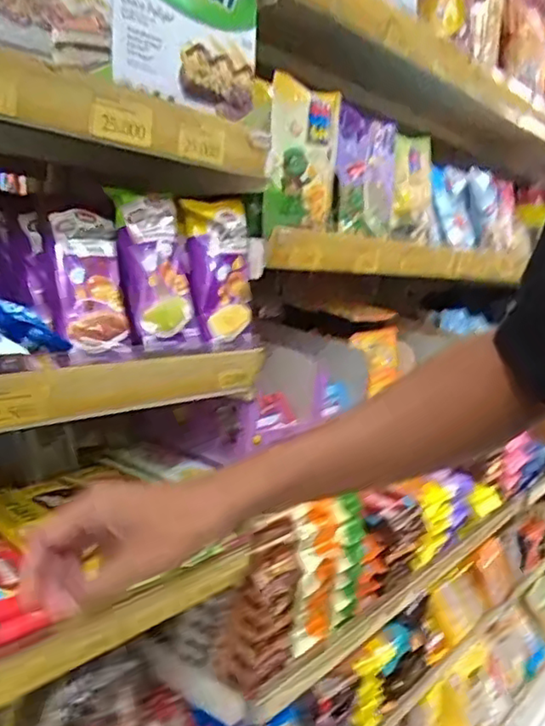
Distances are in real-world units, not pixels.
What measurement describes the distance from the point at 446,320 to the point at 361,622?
1.908 feet

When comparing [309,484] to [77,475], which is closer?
[309,484]

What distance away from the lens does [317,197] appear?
0.649 m

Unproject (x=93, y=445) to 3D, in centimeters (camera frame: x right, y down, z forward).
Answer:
(-21.2, 9.8, 75.4)

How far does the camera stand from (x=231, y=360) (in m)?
0.596

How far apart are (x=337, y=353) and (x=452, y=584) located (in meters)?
0.726

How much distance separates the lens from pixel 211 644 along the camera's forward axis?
0.720m

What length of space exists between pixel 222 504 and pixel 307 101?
0.407 m

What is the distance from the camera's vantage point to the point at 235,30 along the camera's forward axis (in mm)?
547

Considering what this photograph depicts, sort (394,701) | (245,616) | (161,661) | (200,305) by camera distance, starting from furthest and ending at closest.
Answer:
(394,701) > (161,661) > (245,616) > (200,305)

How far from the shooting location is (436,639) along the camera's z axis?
1.176 metres

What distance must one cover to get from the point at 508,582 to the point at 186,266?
3.846 feet

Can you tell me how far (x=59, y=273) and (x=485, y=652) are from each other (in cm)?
129.5

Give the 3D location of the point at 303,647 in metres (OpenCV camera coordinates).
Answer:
(0.036, 0.336, 0.735)

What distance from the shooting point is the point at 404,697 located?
106.1 centimetres

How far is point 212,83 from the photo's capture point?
529 millimetres

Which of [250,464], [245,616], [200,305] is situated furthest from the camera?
[245,616]

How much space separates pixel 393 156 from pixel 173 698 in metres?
0.702

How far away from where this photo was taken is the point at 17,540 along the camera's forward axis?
552 millimetres

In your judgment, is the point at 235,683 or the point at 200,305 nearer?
the point at 200,305

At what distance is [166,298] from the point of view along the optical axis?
53.7cm

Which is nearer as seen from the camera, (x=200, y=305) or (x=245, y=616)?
(x=200, y=305)

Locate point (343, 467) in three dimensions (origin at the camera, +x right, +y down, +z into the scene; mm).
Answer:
(50, 73, 436)
